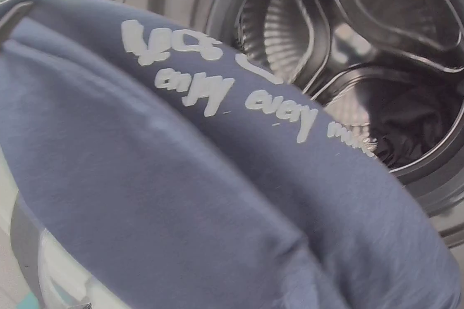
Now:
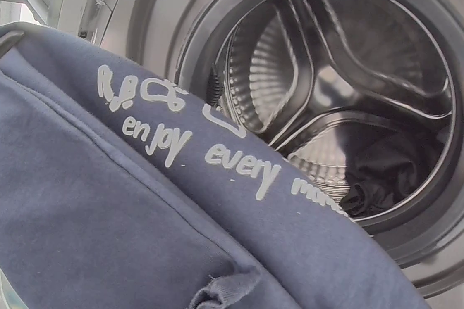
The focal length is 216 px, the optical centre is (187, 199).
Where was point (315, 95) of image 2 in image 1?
[333, 54]
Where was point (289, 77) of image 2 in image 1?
[304, 37]
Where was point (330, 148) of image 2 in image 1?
[352, 107]
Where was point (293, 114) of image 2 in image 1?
[312, 75]
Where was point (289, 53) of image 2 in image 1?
[303, 15]
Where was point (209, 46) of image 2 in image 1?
[231, 9]
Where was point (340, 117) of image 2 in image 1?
[360, 73]
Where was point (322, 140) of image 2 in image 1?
[344, 99]
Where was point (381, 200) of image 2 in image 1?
[409, 152]
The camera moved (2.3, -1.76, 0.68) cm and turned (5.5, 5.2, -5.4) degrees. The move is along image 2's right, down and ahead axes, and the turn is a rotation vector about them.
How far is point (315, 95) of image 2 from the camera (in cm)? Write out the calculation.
Same point in image 1: (333, 54)
Lens distortion: too large to triangulate
Estimated depth ≈ 36.5 cm
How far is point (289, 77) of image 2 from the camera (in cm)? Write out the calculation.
Same point in image 1: (304, 37)
Lens distortion: too large to triangulate
Estimated depth ≈ 38.0 cm
